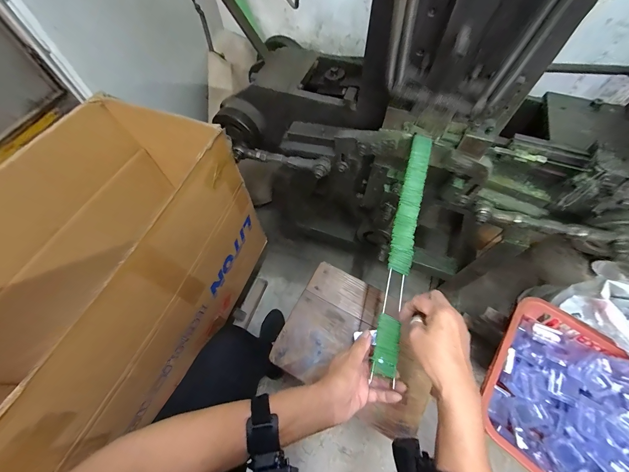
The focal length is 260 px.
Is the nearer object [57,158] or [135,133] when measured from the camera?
[57,158]

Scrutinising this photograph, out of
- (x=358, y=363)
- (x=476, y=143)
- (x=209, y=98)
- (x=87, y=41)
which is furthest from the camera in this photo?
(x=209, y=98)

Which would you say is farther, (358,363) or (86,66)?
(86,66)

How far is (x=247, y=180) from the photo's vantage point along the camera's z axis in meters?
1.14

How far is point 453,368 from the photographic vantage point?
0.952ft

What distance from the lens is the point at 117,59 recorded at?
0.78 metres

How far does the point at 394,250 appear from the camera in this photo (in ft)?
1.47

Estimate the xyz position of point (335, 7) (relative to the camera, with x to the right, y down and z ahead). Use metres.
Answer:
(0.073, -0.798, 0.923)

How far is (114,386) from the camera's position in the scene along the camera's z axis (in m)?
0.43

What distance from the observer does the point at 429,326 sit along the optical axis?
0.32 m

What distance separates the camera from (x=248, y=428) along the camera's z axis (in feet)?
0.97

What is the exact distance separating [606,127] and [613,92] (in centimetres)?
62.6

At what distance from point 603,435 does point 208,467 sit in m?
0.88

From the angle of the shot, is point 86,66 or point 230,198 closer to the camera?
point 230,198

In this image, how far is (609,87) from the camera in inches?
35.20

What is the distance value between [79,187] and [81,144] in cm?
9.3

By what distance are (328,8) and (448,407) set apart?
1.18m

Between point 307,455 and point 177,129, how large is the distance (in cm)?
105.7

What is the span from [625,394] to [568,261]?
0.81m

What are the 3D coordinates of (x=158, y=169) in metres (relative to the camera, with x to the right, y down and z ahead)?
(-0.427, -0.181, 0.724)

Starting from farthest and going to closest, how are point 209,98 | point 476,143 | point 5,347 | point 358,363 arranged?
point 209,98 → point 5,347 → point 476,143 → point 358,363

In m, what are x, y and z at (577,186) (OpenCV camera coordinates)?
(0.475, -0.090, 0.477)

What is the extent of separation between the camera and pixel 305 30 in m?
0.99
